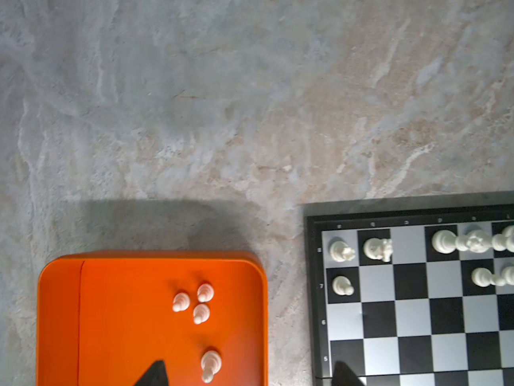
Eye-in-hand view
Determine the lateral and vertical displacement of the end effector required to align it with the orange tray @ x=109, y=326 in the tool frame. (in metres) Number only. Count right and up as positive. [-0.137, -0.122]
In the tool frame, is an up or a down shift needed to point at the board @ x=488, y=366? down
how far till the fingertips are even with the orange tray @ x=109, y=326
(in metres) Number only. 0.136
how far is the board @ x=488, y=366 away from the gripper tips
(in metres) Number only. 0.284
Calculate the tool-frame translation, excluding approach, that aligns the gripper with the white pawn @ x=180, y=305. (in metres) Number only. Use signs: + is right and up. [-0.061, -0.091]
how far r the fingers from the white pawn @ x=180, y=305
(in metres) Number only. 0.170
